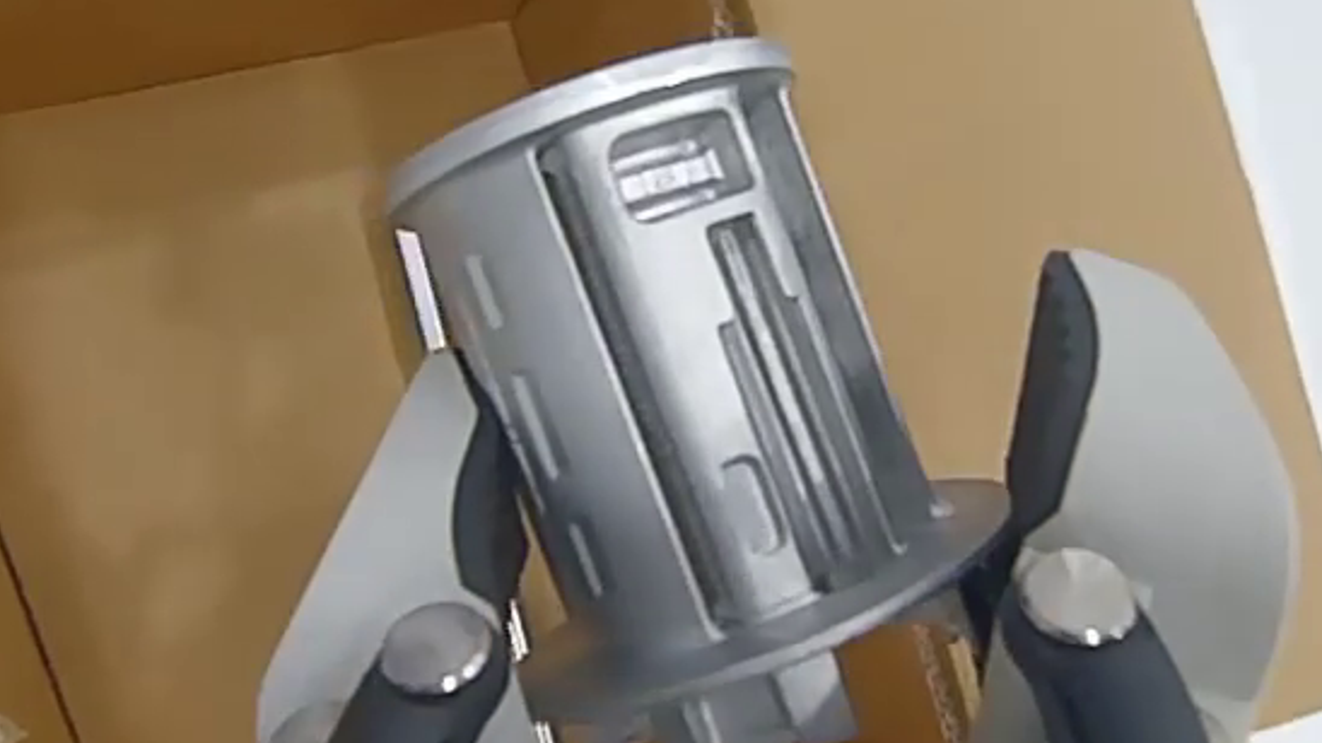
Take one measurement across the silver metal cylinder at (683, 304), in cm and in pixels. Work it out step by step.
Actual span ≈ 6.4 cm
Edge pixels: (612, 65), (813, 742)
Apparent span = √((813 - 612)² + (742 - 65)²) = 706 px
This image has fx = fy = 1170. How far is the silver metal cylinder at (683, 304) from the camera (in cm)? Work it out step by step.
Depth = focal length · actual span / apparent span = 1170 · 6.4 / 706 = 10.6 cm
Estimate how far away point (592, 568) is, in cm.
10.9
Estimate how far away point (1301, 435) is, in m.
0.327
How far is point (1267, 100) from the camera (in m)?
1.640
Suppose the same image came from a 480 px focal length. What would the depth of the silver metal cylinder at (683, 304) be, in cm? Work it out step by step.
Depth = focal length · actual span / apparent span = 480 · 6.4 / 706 = 4.4 cm
